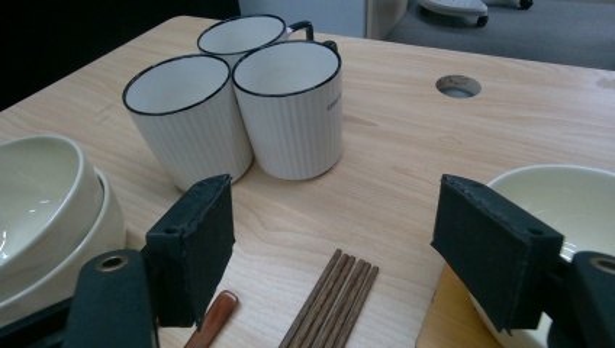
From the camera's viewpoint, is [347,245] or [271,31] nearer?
[347,245]

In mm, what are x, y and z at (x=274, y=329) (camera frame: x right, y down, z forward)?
(-21, 102, 205)

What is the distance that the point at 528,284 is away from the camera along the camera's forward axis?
6.4 centimetres

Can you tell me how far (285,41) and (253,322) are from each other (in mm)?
227

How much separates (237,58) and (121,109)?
228mm

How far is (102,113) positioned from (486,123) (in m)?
0.458

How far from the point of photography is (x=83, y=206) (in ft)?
0.626

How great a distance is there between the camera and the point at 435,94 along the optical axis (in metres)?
0.359

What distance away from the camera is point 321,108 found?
0.772 feet

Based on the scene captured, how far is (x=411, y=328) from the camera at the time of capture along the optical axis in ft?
0.646

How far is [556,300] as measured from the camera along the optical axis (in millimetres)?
62

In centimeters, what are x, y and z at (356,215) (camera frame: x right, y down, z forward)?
(4.1, 3.4, 26.0)

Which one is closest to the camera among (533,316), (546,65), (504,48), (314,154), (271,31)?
(533,316)

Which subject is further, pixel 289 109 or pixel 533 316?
pixel 289 109

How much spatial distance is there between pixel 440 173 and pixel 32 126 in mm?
492

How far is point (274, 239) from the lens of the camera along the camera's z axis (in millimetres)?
252

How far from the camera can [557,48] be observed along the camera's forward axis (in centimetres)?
144.1
